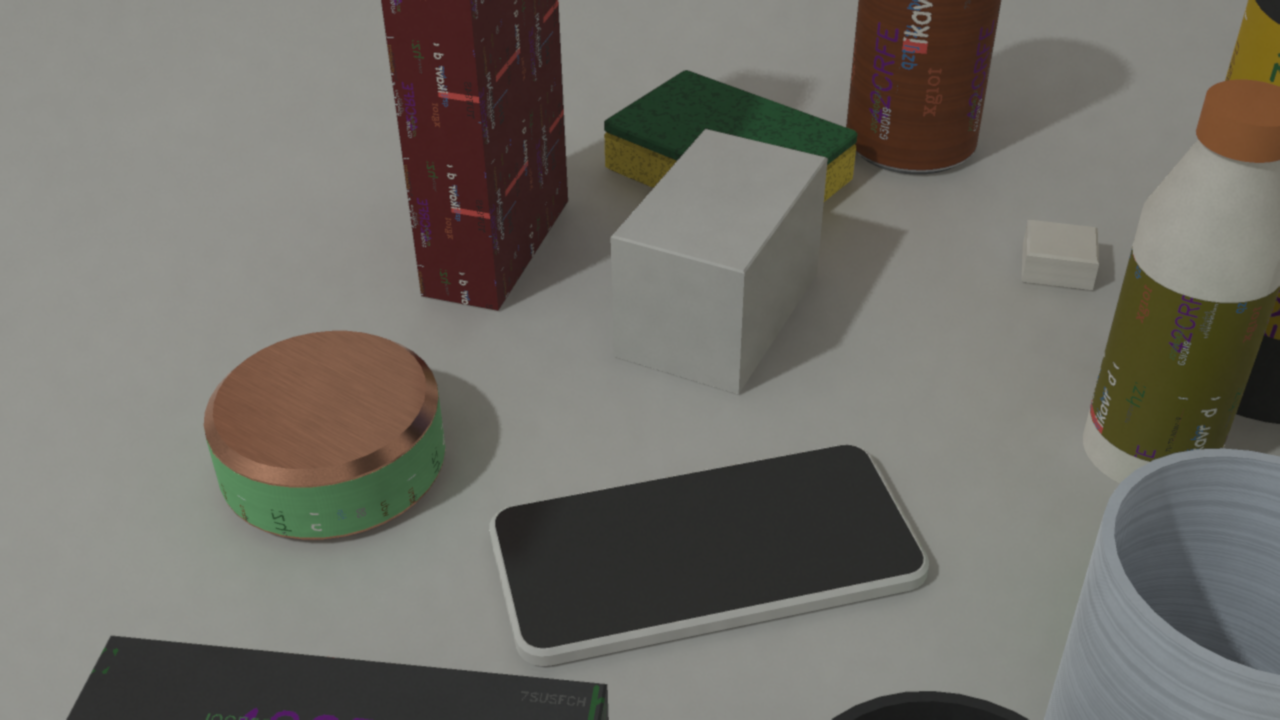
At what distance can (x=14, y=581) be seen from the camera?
489 millimetres

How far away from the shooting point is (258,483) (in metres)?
0.484

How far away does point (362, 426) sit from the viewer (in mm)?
497

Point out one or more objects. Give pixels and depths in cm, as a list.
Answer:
- can (326,434): 49.4 cm

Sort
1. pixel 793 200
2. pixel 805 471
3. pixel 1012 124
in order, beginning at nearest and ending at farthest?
1. pixel 805 471
2. pixel 793 200
3. pixel 1012 124

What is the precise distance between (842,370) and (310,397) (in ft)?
0.701

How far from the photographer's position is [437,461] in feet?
1.701

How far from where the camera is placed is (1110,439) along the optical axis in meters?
0.516

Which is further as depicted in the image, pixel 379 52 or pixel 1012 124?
pixel 379 52

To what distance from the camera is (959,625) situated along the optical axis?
47.0cm

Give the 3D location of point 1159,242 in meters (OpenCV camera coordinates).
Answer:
(0.172, -0.039, 0.462)

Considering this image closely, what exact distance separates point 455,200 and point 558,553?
0.167 metres

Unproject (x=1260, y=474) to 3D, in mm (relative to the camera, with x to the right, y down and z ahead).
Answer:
(165, 30, 372)

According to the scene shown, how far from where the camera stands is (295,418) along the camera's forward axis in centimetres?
50.1

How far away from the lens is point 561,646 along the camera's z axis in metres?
0.455

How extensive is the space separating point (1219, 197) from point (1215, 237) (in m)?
0.013

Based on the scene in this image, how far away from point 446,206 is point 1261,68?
312 mm

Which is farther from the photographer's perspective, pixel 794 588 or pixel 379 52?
pixel 379 52
